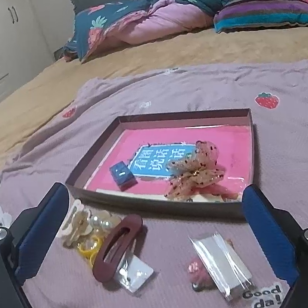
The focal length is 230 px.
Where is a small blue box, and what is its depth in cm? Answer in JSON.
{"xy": [122, 173], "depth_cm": 37.8}
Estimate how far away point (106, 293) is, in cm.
22.3
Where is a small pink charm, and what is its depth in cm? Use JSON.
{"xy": [196, 272], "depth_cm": 20.9}
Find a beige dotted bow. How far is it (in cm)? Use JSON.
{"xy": [195, 169], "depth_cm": 34.9}
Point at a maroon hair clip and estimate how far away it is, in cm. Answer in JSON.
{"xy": [118, 247], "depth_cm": 25.5}
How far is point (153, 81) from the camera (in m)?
0.728
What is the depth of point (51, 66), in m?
1.657
